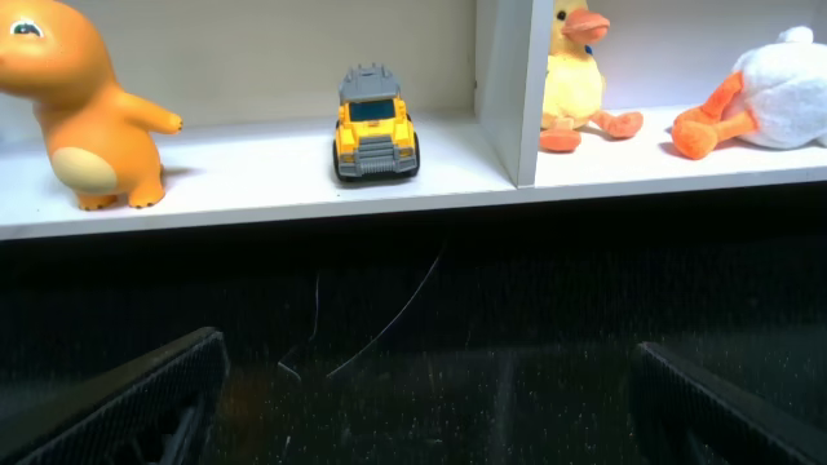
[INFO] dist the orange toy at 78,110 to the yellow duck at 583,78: 370 mm.
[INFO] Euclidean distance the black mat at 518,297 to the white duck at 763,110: 223 mm.
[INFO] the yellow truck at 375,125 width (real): 56 mm.
